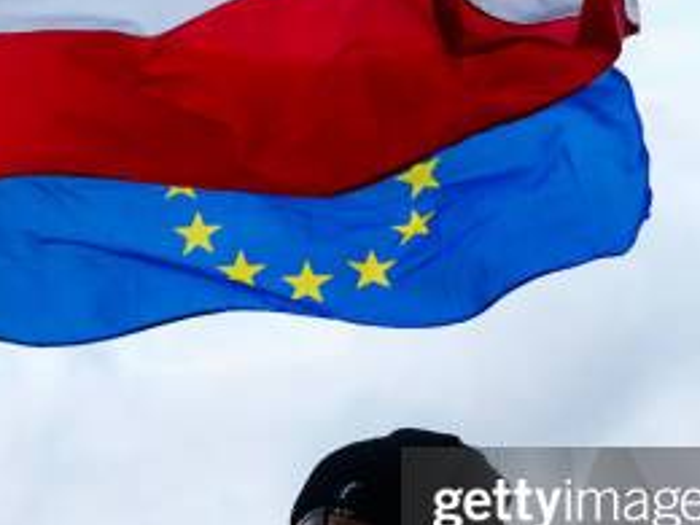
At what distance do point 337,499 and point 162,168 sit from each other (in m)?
1.44

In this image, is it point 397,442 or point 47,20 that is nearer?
point 397,442

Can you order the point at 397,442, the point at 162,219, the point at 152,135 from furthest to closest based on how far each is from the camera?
the point at 162,219 > the point at 152,135 > the point at 397,442

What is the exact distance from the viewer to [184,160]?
3.39 meters

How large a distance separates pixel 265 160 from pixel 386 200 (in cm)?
83

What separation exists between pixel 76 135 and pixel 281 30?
0.73m

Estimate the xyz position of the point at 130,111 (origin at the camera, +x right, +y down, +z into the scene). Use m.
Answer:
(-0.66, -0.45, 3.40)

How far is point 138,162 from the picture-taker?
3329 mm

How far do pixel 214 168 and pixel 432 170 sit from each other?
1.11m

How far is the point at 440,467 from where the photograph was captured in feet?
7.31

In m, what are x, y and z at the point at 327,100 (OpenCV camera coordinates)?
(-0.07, -0.49, 3.54)

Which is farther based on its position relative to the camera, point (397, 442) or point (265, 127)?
point (265, 127)

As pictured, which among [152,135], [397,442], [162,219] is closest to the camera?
[397,442]

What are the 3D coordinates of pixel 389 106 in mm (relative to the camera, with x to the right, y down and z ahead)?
(115, -478, 3574)

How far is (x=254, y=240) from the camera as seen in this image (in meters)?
4.06

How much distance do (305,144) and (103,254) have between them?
3.03 ft

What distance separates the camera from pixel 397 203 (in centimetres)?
419

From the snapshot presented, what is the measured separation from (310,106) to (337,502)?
5.24ft

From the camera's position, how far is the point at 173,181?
11.1ft

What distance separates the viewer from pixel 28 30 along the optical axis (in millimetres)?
3372

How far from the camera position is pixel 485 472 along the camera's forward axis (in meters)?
2.23

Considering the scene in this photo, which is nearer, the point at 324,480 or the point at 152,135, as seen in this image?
the point at 324,480

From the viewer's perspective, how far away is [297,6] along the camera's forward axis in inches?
143
